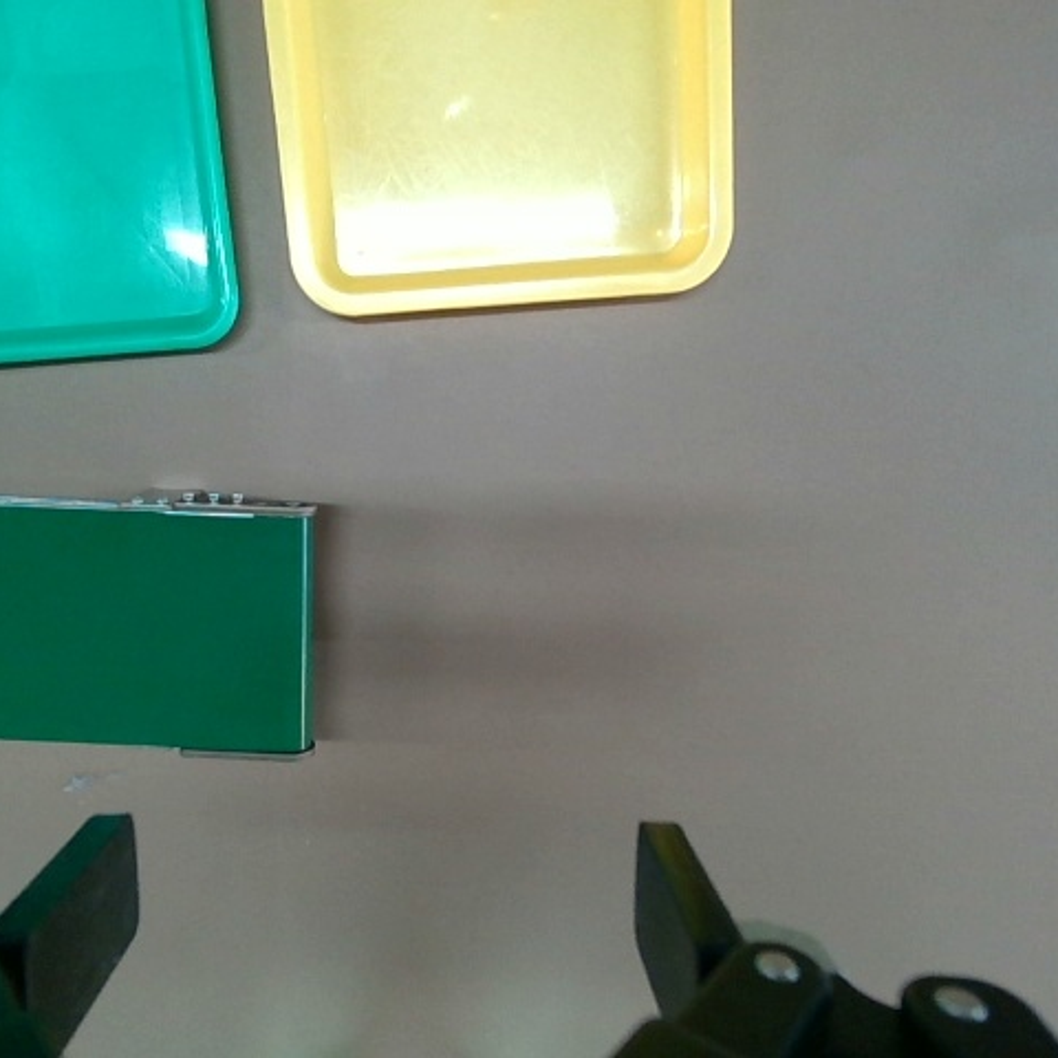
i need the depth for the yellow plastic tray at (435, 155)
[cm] 51.9 centimetres
